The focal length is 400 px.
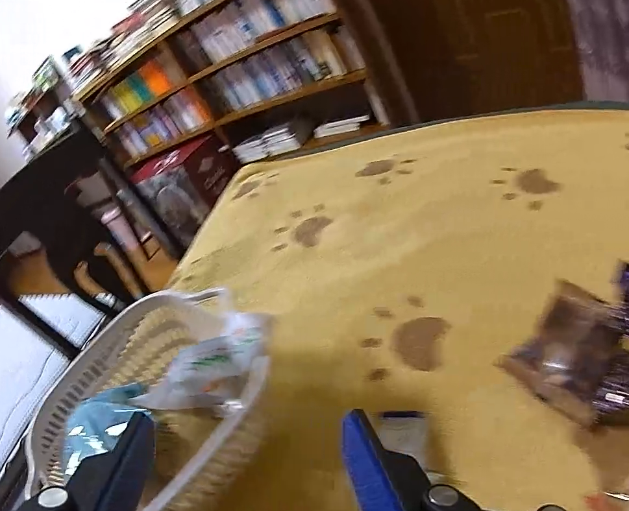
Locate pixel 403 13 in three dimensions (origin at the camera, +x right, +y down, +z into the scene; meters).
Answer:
(0.398, -0.995, 1.397)

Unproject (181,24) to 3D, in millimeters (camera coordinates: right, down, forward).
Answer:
(-524, -1042, 1477)

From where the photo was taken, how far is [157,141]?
2.106 metres

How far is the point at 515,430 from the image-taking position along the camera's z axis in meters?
0.184

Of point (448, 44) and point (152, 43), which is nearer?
point (448, 44)

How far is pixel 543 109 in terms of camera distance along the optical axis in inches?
15.85

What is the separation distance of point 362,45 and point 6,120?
9.501 feet

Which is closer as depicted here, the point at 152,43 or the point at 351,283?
the point at 351,283

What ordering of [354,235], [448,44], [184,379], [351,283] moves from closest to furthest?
[184,379] < [351,283] < [354,235] < [448,44]

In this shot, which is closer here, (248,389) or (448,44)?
(248,389)

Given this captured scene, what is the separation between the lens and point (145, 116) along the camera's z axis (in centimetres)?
200.9

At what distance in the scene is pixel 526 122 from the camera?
0.397 meters

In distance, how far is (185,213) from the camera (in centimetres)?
189.3

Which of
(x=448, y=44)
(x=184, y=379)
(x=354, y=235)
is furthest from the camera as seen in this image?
(x=448, y=44)

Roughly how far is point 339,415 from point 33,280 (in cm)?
419.5

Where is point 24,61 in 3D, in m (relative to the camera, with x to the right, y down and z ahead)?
(-2.012, -1.559, 2.130)

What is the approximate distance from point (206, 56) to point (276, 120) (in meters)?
0.464

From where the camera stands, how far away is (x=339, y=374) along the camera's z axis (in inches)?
10.18

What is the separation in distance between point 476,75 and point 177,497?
1.755 m

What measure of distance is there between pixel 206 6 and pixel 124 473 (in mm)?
1768

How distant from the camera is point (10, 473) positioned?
82.2cm

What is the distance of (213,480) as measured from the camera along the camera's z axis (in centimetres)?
17.4

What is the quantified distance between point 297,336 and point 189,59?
5.867 ft
